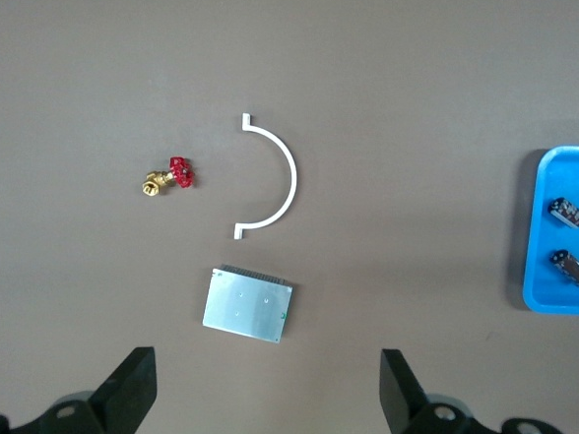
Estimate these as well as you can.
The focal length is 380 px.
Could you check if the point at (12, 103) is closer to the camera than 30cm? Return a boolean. False
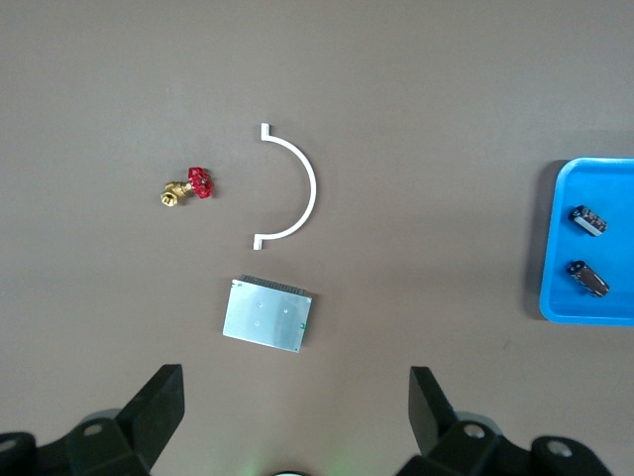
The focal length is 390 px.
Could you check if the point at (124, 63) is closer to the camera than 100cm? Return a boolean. True
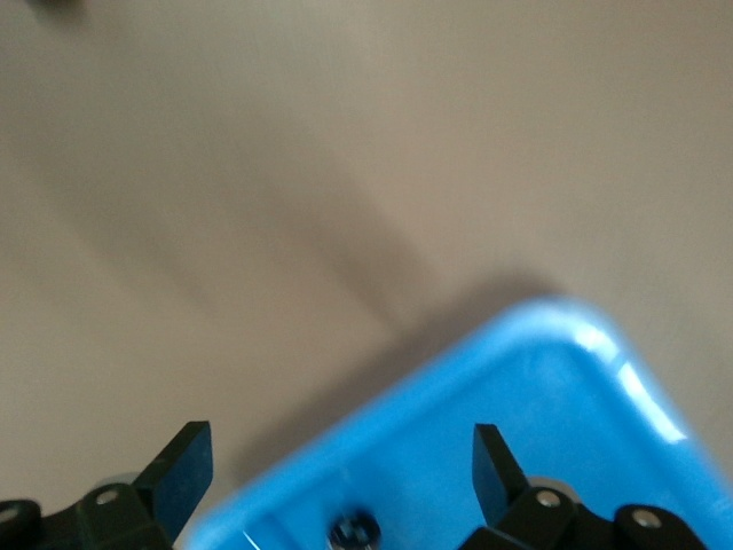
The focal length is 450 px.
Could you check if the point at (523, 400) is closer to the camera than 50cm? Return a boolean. True
